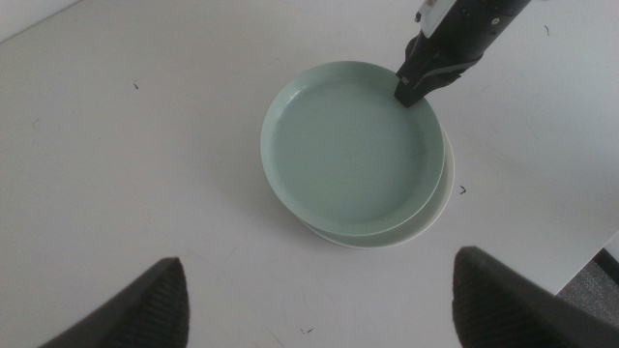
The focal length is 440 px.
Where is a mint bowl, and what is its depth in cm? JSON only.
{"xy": [344, 145], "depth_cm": 43.8}
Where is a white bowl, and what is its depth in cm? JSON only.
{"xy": [442, 193], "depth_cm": 43.4}
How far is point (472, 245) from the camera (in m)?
0.440
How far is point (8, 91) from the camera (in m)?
0.509
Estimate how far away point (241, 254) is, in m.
0.437
